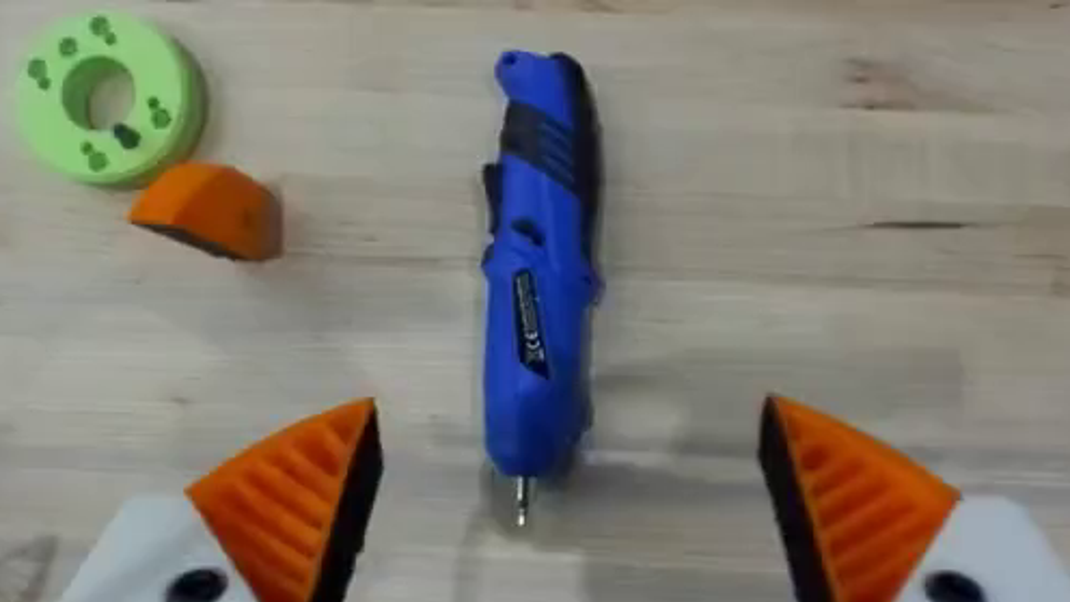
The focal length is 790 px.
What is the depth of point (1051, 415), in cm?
39.1
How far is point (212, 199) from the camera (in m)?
0.350
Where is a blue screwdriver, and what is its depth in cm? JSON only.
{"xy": [542, 180], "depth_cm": 36.8}
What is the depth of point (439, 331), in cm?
40.6
